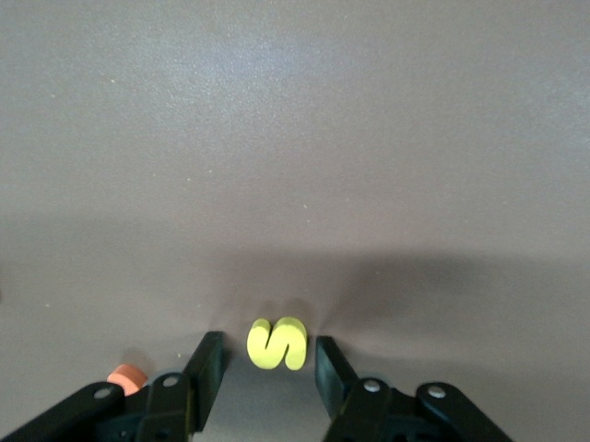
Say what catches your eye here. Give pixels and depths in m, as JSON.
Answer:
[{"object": "orange letter", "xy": [127, 376], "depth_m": 0.156}]

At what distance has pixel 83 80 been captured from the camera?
5.81 inches

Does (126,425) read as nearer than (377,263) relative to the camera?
Yes

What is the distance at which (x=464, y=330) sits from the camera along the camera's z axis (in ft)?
0.491

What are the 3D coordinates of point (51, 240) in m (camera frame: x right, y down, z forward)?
(-0.109, 0.008, 0.157)

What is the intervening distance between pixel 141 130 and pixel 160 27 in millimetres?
42

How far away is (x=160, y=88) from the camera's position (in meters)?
0.146

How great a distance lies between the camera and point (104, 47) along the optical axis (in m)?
0.145

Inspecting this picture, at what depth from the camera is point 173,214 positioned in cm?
15.2

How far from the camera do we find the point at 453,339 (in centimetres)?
15.1

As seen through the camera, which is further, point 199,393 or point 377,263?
point 377,263

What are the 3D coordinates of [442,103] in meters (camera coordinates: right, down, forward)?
(0.057, -0.047, 0.139)

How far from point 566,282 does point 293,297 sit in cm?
11.2

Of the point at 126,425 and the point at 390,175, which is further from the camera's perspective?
the point at 390,175

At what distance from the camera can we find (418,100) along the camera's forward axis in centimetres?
14.0

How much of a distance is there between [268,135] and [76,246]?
98mm

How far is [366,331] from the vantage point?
15.3 cm

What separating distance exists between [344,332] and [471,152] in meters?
0.091
